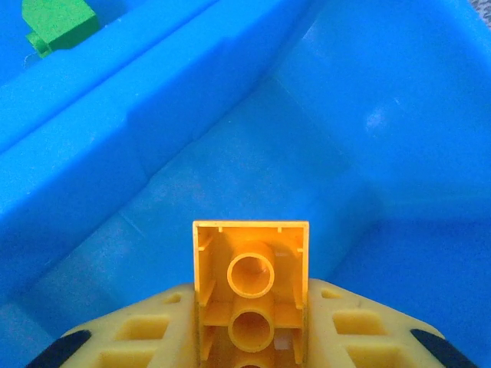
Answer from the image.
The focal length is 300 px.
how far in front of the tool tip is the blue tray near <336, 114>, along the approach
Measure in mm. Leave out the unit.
129
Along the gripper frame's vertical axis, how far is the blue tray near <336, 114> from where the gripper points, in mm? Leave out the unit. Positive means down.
-29
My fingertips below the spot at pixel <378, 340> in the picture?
no
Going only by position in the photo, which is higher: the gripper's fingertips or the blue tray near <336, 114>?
the blue tray near <336, 114>
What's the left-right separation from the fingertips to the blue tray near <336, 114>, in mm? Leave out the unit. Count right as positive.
59
